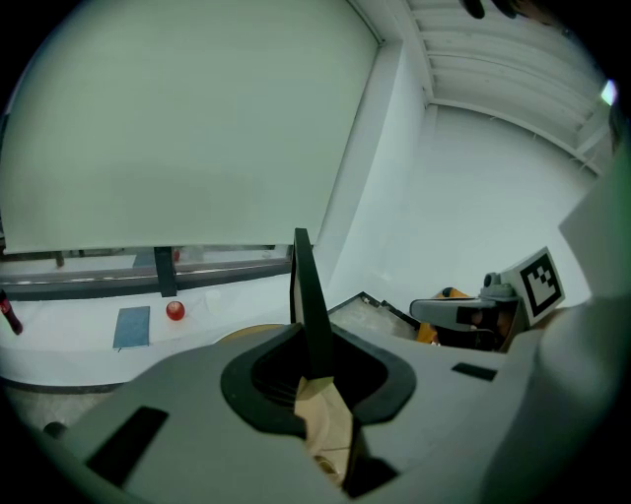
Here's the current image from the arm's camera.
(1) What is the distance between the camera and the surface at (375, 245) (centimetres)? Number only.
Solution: 138.6
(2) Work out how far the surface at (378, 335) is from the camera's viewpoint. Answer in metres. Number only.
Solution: 0.084
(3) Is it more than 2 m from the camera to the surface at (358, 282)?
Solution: no
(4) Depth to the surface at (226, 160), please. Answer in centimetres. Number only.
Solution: 45.9
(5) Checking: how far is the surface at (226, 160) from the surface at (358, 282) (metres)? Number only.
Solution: 1.479
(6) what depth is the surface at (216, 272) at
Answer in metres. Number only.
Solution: 0.765
